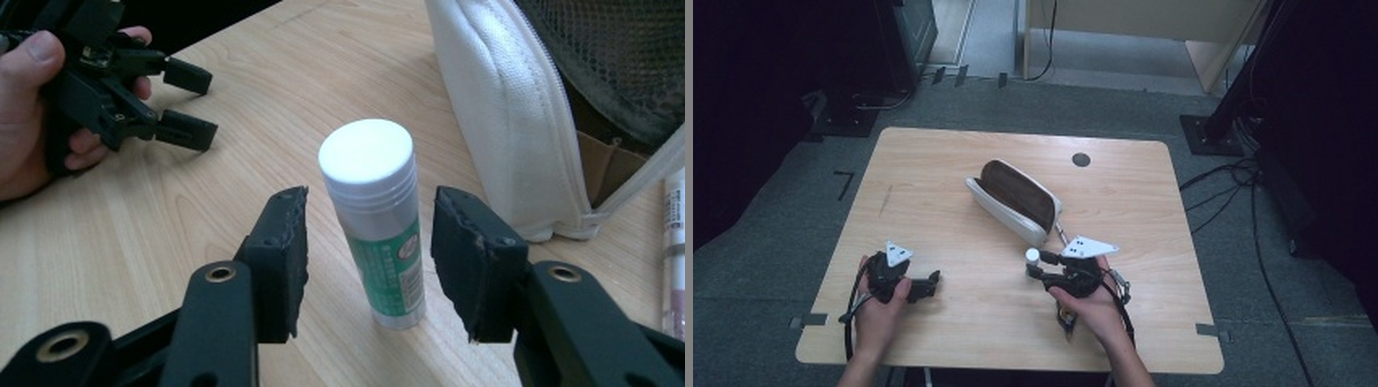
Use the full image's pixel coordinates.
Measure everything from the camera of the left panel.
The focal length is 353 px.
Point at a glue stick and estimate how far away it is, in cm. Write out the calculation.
Pixel: (372, 234)
Edge pixels: (343, 229), (419, 219)
Size in pixels = sqrt((419 - 343)**2 + (229 - 219)**2) = 77 px
True size ~ 2.3 cm
Depth = focal length * true size / size in pixels = 353 * 2.3 / 77 = 10.5 cm
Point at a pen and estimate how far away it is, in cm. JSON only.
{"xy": [674, 242], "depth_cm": 14.8}
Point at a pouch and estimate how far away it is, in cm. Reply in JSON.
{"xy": [508, 121], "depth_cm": 11.8}
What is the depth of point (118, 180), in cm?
27.9
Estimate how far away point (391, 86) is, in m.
0.283
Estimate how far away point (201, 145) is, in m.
0.267
